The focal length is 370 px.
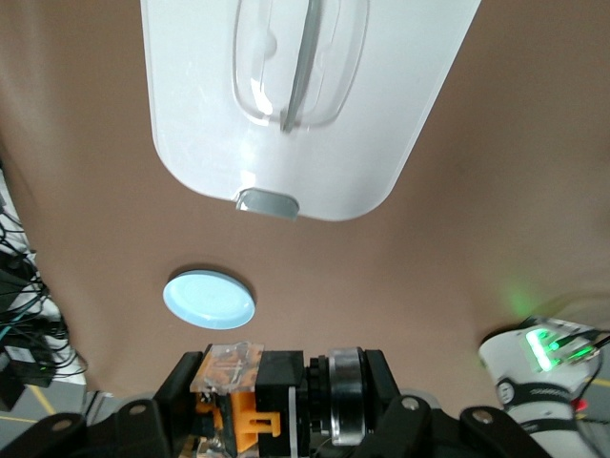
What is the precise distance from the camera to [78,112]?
1.637 ft

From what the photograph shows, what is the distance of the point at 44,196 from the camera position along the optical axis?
0.61 meters

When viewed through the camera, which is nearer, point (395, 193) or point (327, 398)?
point (327, 398)

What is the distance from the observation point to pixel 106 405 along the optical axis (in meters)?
1.15

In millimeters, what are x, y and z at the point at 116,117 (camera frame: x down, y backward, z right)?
(-154, -502, -261)

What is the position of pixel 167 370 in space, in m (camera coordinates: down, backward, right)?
(0.393, -1.028, -0.392)

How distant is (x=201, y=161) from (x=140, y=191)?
0.924 feet

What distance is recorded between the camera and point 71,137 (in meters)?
0.53

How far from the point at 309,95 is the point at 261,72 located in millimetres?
43

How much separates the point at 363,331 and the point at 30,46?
2.455 feet

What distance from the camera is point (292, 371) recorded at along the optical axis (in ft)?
0.44

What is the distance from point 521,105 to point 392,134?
0.788ft

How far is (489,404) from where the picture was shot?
1046 mm

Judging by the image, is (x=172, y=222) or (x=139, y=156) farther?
(x=172, y=222)

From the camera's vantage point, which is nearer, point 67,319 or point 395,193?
point 395,193

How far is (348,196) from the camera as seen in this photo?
1.245ft

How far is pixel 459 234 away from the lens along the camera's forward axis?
607mm

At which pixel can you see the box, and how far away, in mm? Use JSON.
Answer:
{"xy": [381, 114], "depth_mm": 319}
